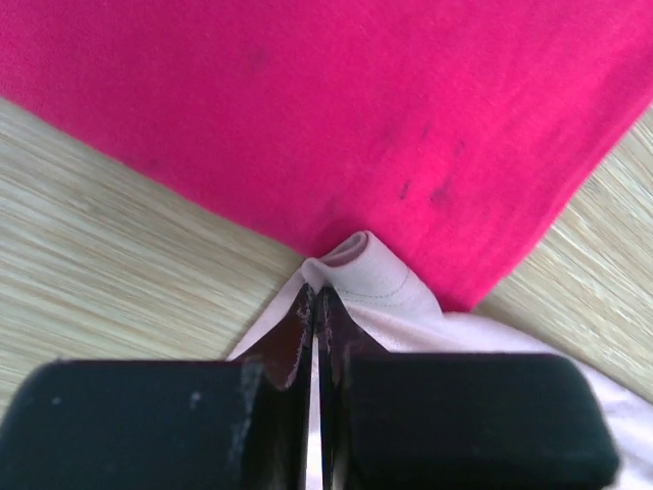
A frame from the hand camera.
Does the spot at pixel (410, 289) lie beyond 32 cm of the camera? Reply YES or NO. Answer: NO
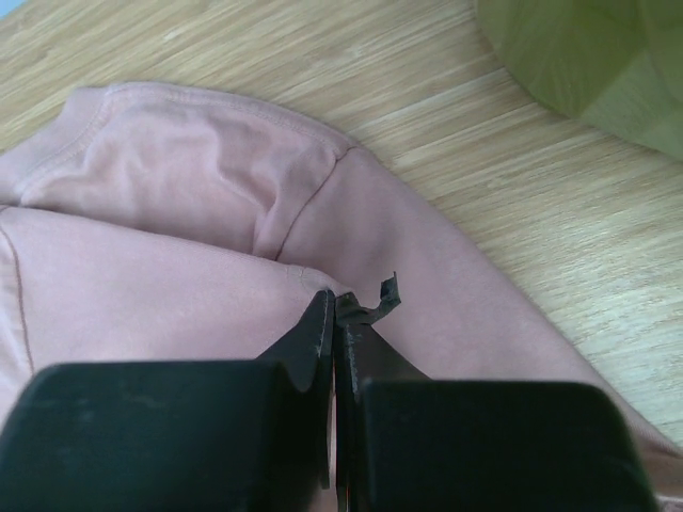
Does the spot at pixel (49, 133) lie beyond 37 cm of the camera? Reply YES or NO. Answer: NO
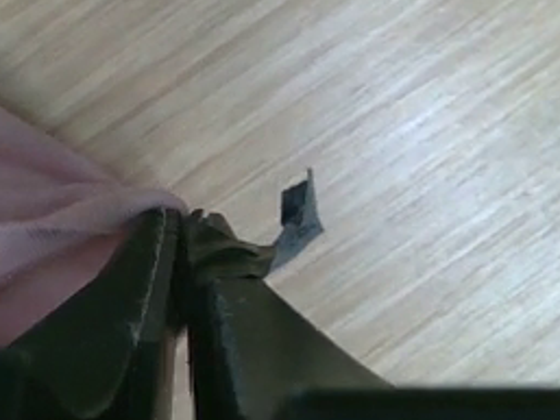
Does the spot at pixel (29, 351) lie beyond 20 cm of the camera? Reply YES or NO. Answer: NO
